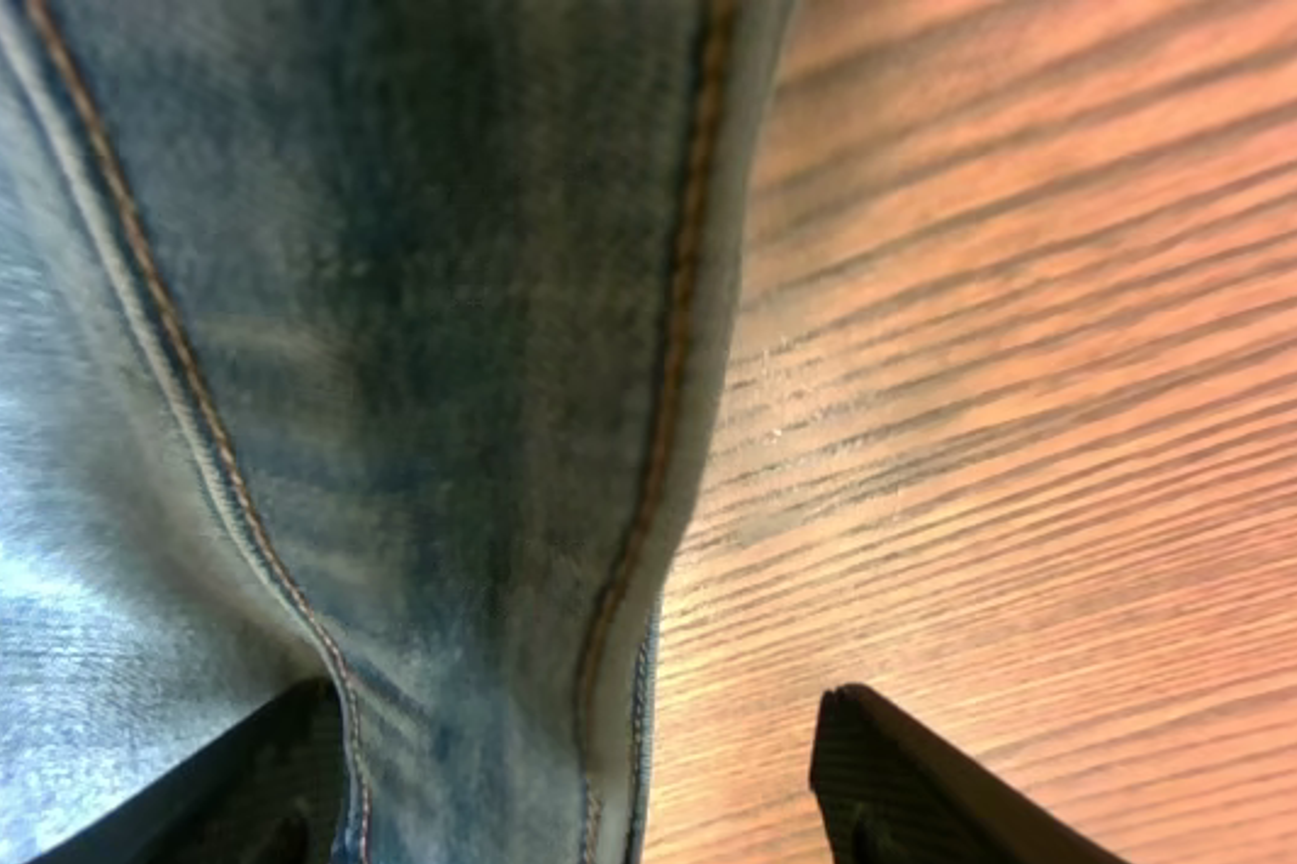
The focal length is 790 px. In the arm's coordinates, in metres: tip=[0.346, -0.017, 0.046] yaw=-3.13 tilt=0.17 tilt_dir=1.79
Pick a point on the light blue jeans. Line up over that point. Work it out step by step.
Light blue jeans: pixel (276, 259)
Where the gripper would land: (569, 479)
Offset right in the image: about -0.041 m
Offset up in the image: about 0.040 m
Image right, in the arm's axes = (cos(yaw), sin(yaw)) = (cos(-3.13), sin(-3.13)) = (-1.000, -0.012)
Image up, in the arm's axes = (-sin(yaw), cos(yaw)) = (0.012, -1.000)
Move = offset right * image right + offset up * image up = -0.041 * (-1.000, -0.012) + 0.040 * (0.012, -1.000) = (0.041, -0.040) m
Goal = tip + move = (0.346, -0.017) + (0.041, -0.040) = (0.387, -0.057) m
Distance to move = sqrt(0.041^2 + (-0.040)^2) = 0.057 m
Lined up before the move (within 0.02 m)? 0.057 >= 0.02, so no
